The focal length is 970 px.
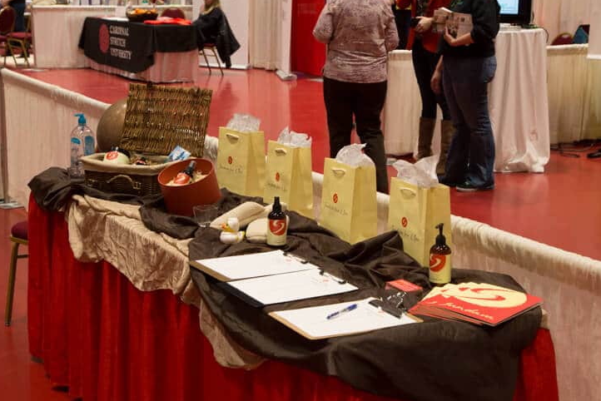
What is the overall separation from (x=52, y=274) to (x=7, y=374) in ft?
1.47

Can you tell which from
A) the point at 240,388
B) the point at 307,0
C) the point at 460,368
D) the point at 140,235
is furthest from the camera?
the point at 307,0

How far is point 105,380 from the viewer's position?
2941mm

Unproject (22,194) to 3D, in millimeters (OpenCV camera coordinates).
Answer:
(-1631, -37, 5724)

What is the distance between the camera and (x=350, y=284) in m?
2.22

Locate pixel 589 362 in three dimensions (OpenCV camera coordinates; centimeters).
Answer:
(61, 34, 207)

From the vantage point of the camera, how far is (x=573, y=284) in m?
2.09

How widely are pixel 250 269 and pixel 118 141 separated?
1324 millimetres

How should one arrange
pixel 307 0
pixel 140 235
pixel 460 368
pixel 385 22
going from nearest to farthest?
pixel 460 368 → pixel 140 235 → pixel 385 22 → pixel 307 0

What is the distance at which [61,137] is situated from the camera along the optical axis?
16.6 ft

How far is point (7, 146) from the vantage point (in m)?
5.84

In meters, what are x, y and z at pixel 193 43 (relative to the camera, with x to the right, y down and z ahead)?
(-1.13, -1.66, 10.28)

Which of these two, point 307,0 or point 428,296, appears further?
point 307,0

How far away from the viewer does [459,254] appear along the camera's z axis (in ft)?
7.98

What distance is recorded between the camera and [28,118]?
5.43m

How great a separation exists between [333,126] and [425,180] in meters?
2.80

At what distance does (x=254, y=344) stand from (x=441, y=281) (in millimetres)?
443

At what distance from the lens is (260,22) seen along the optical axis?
1159 centimetres

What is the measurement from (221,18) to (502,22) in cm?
458

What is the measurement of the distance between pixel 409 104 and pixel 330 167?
413cm

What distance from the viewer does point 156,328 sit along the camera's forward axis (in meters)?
2.67

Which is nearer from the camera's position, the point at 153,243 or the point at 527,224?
the point at 153,243

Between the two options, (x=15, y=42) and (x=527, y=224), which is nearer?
(x=527, y=224)
